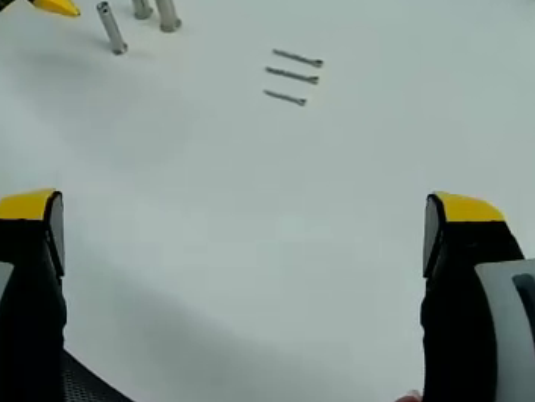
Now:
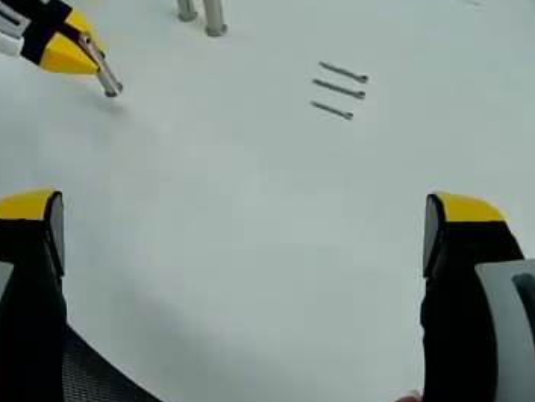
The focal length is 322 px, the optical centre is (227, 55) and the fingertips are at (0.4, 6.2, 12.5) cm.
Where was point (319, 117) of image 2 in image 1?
[271, 106]
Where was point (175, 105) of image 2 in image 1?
[130, 102]
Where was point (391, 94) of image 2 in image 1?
[349, 78]
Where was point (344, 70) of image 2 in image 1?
[299, 56]
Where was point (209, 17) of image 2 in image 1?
[162, 13]
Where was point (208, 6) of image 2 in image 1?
[159, 2]
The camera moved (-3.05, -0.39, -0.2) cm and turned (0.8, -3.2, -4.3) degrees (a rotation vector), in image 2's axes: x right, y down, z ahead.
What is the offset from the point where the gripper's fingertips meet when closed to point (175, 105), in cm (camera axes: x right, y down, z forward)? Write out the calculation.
Same point in image 1: (130, 102)
Lens distortion: too large to triangulate
Depth ≈ 29.8 cm
Right of the camera = (x - centre x) × depth / focal length = (175 - 227) × 29.8 / 322 = -4.8 cm
Down from the camera = (y - centre y) × depth / focal length = (105 - 55) × 29.8 / 322 = 4.6 cm
From the fingertips = (right, down, depth) - fingertips = (-4.8, 4.6, 29.8) - (0.4, 6.2, 12.5) = (-5.2, -1.6, 17.3) cm
Between the fingers? no
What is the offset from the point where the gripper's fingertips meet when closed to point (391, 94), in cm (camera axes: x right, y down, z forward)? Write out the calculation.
Same point in image 1: (349, 78)
Lens distortion: too large to triangulate
Depth ≈ 27.5 cm
Right of the camera ≈ 15.6 cm
Down from the camera ≈ 3.7 cm
From the fingertips = (right, down, depth) - fingertips = (15.6, 3.7, 27.5) - (0.4, 6.2, 12.5) = (15.2, -2.5, 15.0) cm
Between the fingers? no
